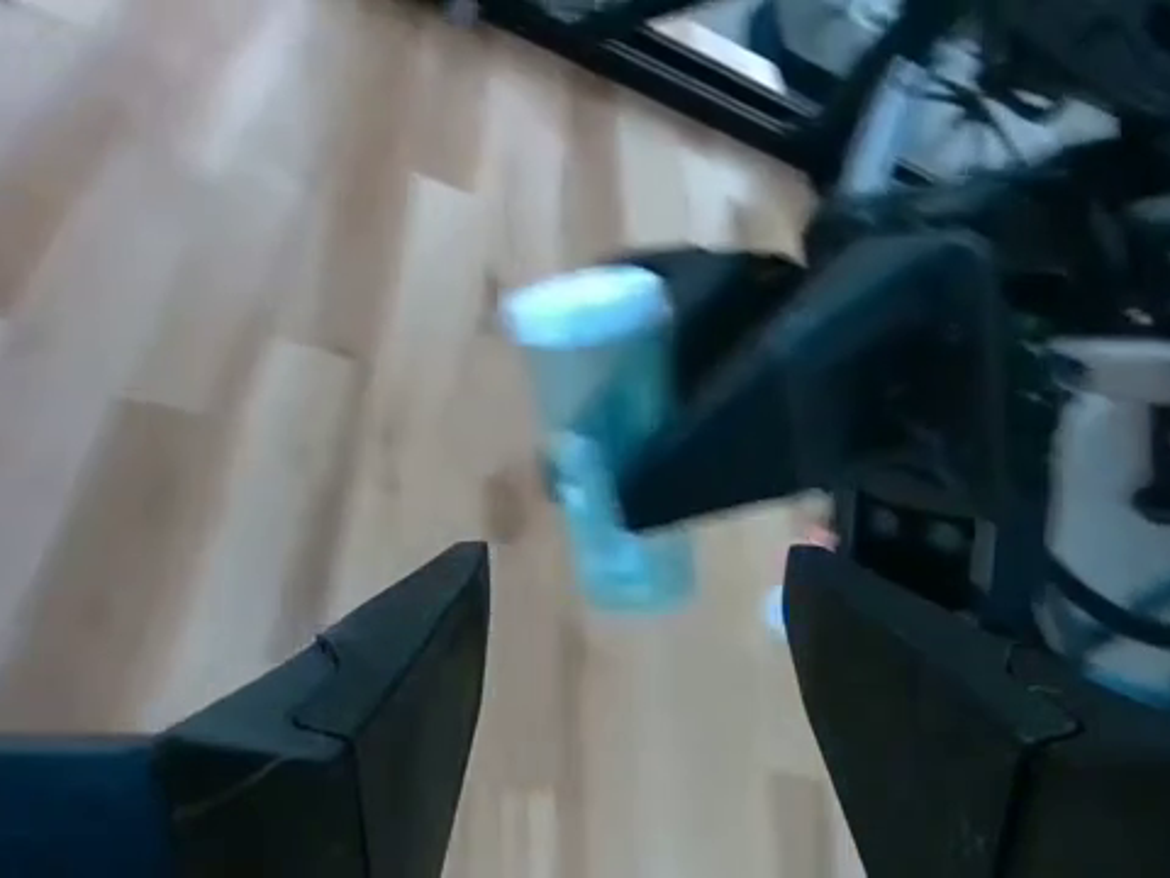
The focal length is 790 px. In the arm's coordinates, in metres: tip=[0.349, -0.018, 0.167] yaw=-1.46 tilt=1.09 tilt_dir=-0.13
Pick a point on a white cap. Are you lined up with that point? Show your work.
White cap: at (583, 308)
Going straight down, the gripper lands at: (354, 859)
Error right in the picture: about -0.014 m (measured parallel to the ground, though from here the point appears right of the landing spot)
Error up in the picture: about 0.045 m
Picture right, in the arm's axes = (cos(yaw), sin(yaw)) = (cos(-1.46), sin(-1.46)) = (0.111, -0.994)
Picture up, in the arm's axes = (-sin(yaw), cos(yaw)) = (0.994, 0.111)
Move = error right * picture right + error up * picture up = -0.014 * (0.111, -0.994) + 0.045 * (0.994, 0.111) = (0.043, 0.019) m
Target = tip + move = (0.349, -0.018) + (0.043, 0.019) = (0.392, 0.001) m
Distance to move = sqrt(0.043^2 + 0.019^2) = 0.047 m
Lined up (within 0.02 m)? 0.047 >= 0.02, so no
